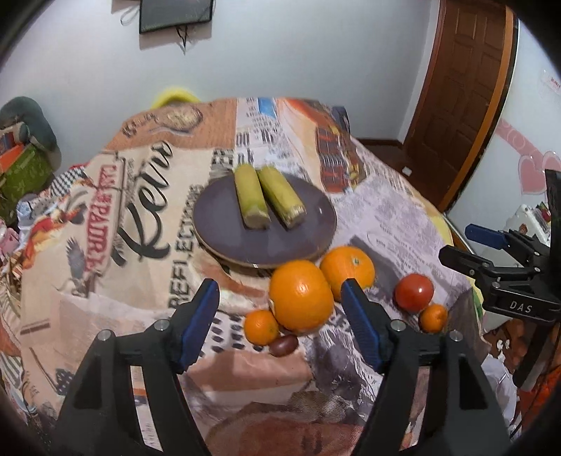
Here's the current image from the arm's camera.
<question>How far is it from the dark purple plate @ (291, 242) over to the red tomato @ (414, 292)?</question>
<answer>16.2 cm</answer>
<question>Tell me the distance from the camera to the dark purple plate @ (291, 242).</question>
<answer>26.8 cm</answer>
<question>Give me the range from the camera to the point at (256, 400).</question>
<answer>13.6 cm</answer>
<question>Checking: how far is the red tomato @ (414, 292) from my camera right now?</question>
<answer>20.3 cm</answer>
<question>Say the depth of the dark red date @ (283, 346).</question>
<answer>17.3 cm</answer>
